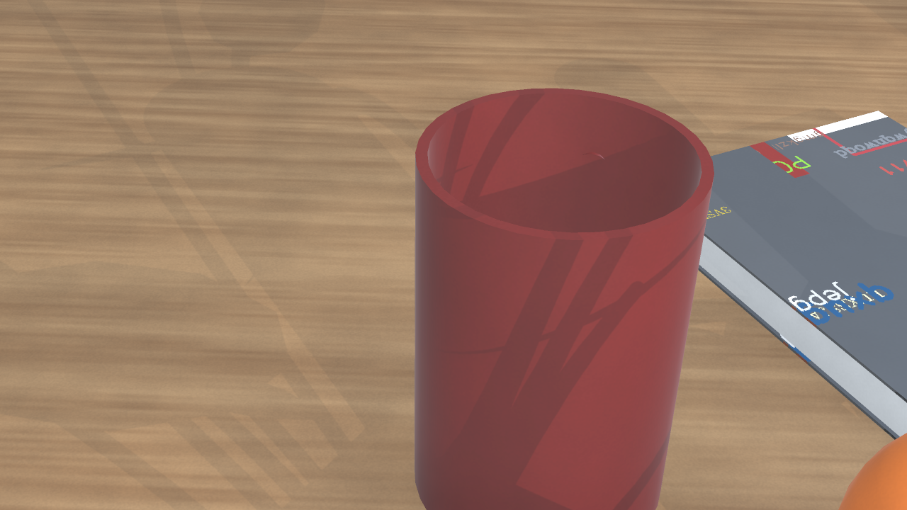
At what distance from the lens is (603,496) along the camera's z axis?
0.32m

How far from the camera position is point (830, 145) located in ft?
1.61

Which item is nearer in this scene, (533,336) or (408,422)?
(533,336)

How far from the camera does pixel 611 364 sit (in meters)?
0.29

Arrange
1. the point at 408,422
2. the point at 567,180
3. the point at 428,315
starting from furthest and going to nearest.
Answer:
the point at 408,422, the point at 567,180, the point at 428,315

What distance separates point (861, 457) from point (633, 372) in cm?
11.2

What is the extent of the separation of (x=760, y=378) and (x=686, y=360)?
0.03 metres

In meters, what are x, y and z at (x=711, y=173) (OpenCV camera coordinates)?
(0.062, -0.020, 0.291)

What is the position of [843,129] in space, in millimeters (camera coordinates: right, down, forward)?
(163, -52, 501)

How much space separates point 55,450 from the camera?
0.36 metres

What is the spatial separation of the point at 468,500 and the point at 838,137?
0.26 metres

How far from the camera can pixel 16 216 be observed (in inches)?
18.29

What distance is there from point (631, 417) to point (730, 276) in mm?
141

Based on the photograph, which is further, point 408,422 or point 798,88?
point 798,88

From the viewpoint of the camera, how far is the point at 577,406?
11.62 inches

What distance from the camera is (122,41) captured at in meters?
0.59

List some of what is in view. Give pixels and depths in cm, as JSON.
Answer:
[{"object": "mug", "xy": [552, 311], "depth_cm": 27.8}]

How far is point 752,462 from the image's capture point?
363 mm
